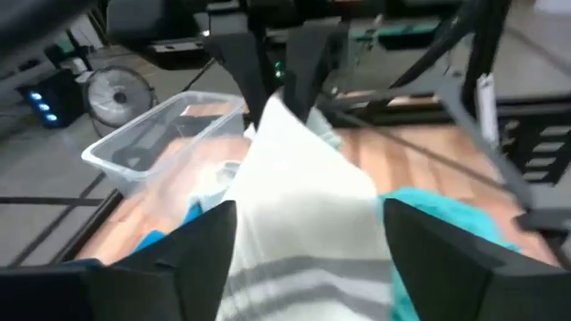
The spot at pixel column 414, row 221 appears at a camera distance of 9 centimetres.
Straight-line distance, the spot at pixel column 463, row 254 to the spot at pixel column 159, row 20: 17 centimetres.
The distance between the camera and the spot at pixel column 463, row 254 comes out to 7 centimetres.
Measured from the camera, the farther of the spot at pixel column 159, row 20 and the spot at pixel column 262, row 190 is the spot at pixel column 159, row 20.
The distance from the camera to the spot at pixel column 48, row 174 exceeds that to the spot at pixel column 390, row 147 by 184 centimetres.
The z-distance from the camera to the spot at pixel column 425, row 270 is 8 centimetres.
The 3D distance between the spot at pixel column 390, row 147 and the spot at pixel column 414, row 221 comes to 57 centimetres.
